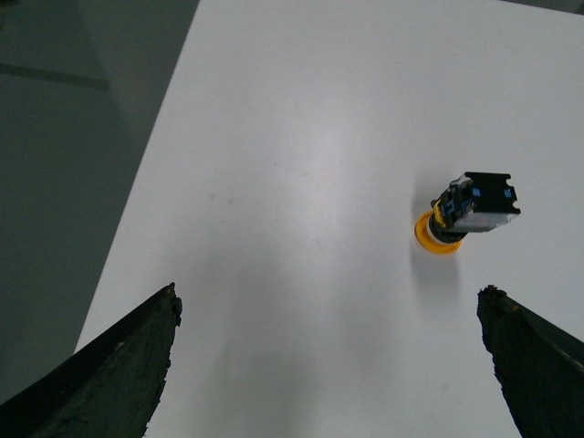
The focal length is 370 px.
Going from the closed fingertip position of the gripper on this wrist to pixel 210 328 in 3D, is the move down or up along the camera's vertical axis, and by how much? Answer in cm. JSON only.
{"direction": "down", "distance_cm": 5.0}

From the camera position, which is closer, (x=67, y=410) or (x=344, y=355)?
(x=67, y=410)

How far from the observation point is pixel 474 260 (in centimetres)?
28.8

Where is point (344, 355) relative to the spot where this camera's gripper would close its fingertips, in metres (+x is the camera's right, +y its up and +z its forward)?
(0.027, -0.068, 0.147)

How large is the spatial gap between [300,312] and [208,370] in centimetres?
7.3

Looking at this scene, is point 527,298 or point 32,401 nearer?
point 32,401

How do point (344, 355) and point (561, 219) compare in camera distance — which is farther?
point (561, 219)

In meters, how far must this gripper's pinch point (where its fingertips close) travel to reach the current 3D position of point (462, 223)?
0.17

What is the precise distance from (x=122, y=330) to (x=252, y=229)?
0.683ft

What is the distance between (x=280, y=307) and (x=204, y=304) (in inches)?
2.11

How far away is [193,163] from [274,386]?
0.19 metres

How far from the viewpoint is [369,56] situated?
38.1 centimetres

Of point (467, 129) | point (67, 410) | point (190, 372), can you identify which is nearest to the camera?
point (67, 410)

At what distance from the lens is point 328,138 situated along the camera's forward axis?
33.0 cm

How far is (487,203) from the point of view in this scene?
0.734 ft

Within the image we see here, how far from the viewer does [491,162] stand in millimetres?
335

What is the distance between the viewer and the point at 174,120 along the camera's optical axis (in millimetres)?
324

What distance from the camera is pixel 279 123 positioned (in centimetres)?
33.3

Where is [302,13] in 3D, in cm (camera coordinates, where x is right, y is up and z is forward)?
(1.1, 23.5, 40.3)

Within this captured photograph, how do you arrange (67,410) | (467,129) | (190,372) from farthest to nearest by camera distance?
(467,129), (190,372), (67,410)

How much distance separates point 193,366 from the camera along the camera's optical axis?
9.43 inches

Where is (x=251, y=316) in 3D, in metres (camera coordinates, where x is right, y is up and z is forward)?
(-0.029, -0.064, 0.256)

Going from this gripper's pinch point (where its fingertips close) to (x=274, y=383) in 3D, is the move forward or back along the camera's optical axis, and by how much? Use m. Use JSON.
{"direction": "forward", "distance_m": 0.136}

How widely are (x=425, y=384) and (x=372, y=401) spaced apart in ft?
0.13

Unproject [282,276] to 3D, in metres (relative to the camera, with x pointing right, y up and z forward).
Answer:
(-0.007, -0.039, 0.270)

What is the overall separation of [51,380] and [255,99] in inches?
12.39

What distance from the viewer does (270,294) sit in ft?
0.87
